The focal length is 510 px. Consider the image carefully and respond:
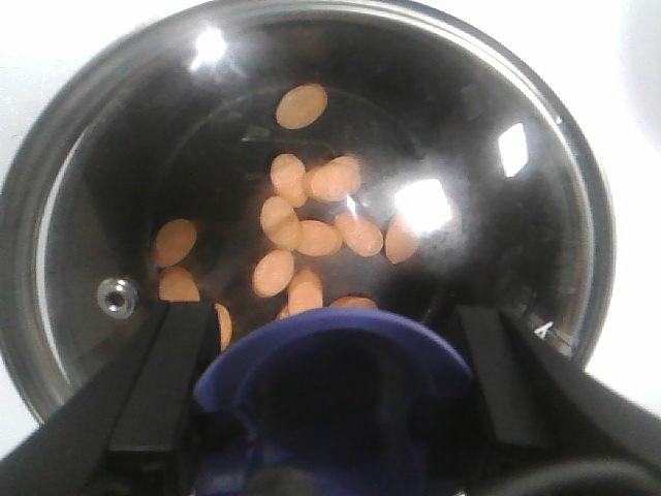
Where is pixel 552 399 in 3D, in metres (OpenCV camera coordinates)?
(0.034, 0.027, 0.079)

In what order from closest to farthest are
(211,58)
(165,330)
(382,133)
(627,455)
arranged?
(627,455)
(165,330)
(211,58)
(382,133)

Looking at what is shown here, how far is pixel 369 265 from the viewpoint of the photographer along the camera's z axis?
0.822 ft

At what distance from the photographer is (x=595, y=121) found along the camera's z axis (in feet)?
0.889

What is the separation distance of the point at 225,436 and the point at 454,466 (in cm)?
3.9

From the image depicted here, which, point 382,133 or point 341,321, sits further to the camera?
point 382,133

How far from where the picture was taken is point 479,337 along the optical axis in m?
0.091

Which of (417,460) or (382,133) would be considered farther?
(382,133)

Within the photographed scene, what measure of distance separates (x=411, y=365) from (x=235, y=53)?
98 millimetres

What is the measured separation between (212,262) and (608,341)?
223 mm

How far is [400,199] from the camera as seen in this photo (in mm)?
243

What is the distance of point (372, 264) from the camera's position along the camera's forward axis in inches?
9.86

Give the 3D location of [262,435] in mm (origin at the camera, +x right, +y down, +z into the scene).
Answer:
(-12, 36, 86)

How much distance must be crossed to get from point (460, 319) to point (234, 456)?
4.6 centimetres

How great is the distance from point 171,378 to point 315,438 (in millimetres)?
28

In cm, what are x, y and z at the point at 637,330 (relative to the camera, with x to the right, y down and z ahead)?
(17.4, 6.0, 29.0)

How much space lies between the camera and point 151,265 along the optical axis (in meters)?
0.240

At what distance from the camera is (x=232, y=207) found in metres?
0.245

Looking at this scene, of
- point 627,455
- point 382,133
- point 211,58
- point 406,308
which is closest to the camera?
point 627,455

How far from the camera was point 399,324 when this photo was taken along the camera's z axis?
7.4 cm

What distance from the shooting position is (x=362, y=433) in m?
0.089

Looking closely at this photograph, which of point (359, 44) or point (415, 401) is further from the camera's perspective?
point (359, 44)

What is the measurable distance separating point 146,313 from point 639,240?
0.854ft
